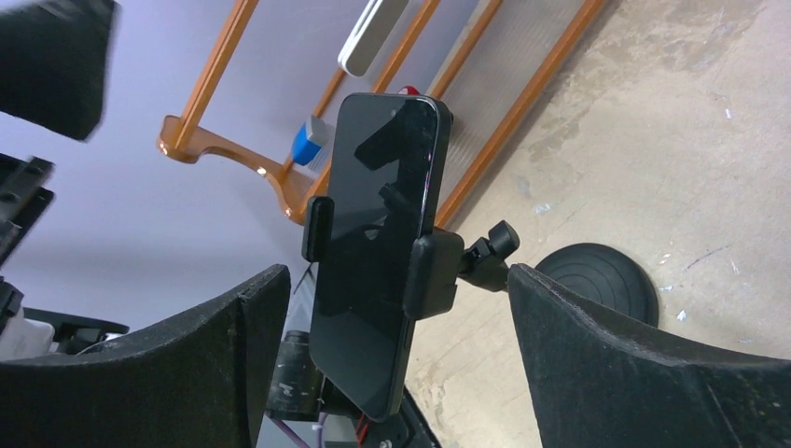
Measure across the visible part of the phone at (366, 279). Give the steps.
Physical size ≈ 14.3 cm
Opposite edges: (346, 395), (399, 95)
Apparent size = √((399 − 346)² + (395 − 95)²) = 305 px
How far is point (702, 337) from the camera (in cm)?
26.7
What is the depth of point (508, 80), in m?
0.48
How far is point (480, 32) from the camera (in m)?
0.55
